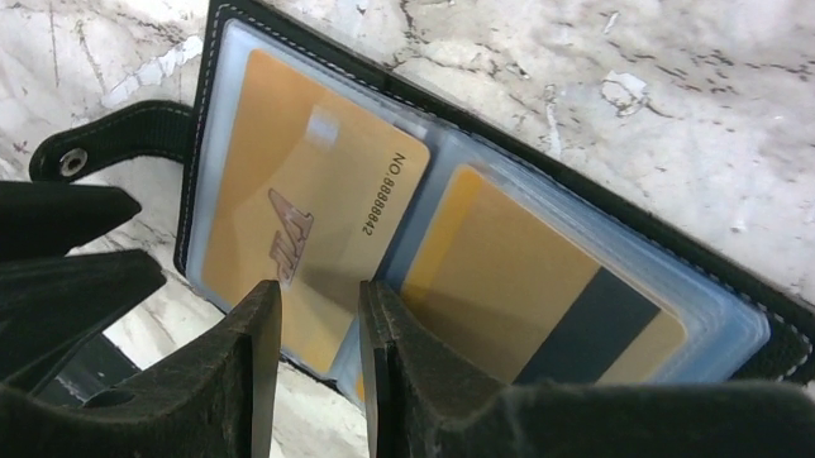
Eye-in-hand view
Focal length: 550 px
To get to the card holder at (799,339) in this view, which way must the gold credit card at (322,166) slide, left or right?
Answer:
right
The card holder at (799,339) stays where it is. Does the gold credit card need to move up or down in the image to get there?
Answer:
down
